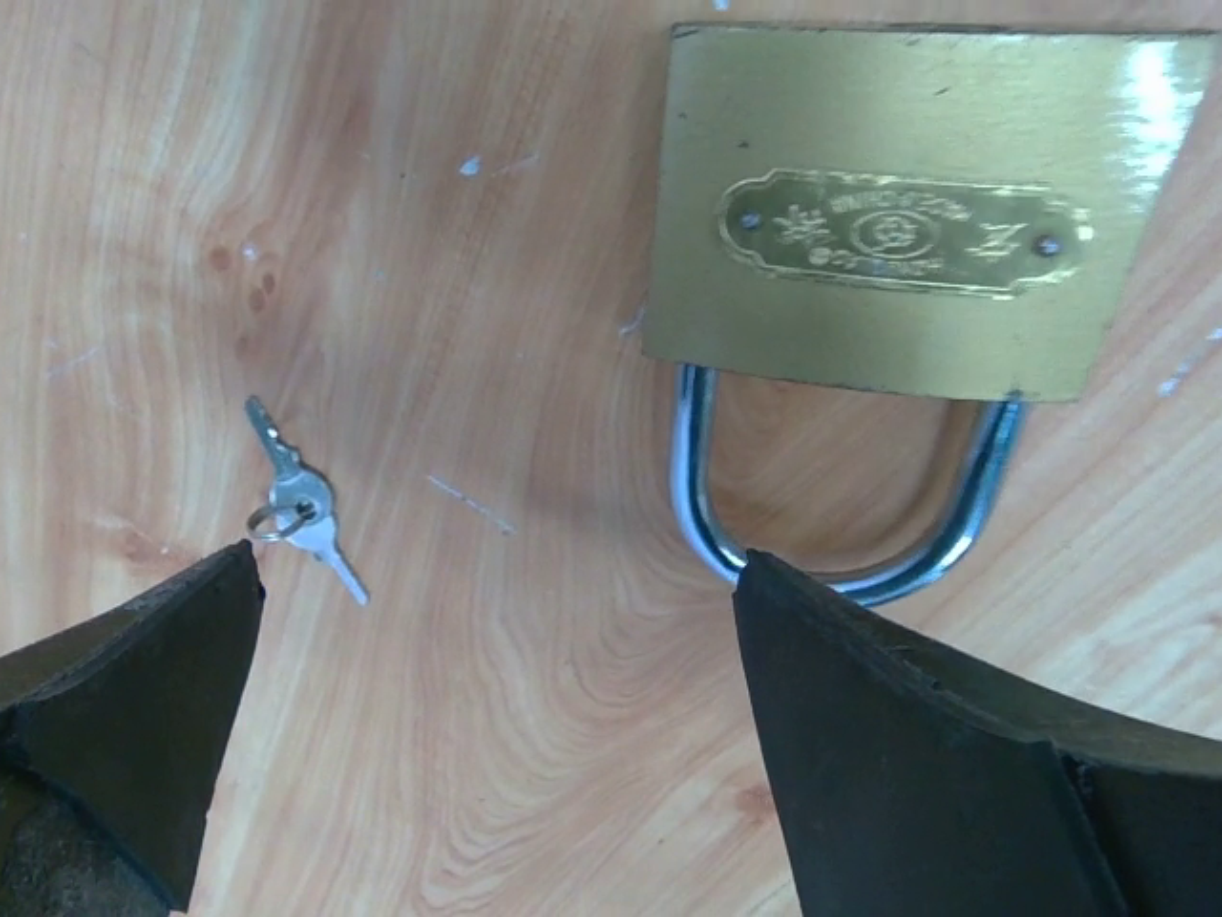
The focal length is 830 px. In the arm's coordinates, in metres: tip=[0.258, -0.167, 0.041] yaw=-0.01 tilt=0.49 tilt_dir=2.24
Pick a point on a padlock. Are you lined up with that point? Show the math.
Padlock: at (915, 170)
Where the gripper would land: (543, 483)
Error right in the image: about 0.054 m
Error up in the image: about 0.070 m
Image right, in the arm's axes = (cos(yaw), sin(yaw)) = (cos(-0.01), sin(-0.01)) = (1.000, -0.010)
Image up, in the arm's axes = (-sin(yaw), cos(yaw)) = (0.010, 1.000)
Move = error right * image right + error up * image up = 0.054 * (1.000, -0.010) + 0.070 * (0.010, 1.000) = (0.055, 0.069) m
Target = tip + move = (0.258, -0.167) + (0.055, 0.069) = (0.313, -0.098) m
Length of the move = sqrt(0.055^2 + 0.069^2) = 0.088 m
Lined up (within 0.02 m)? 0.088 >= 0.02, so no
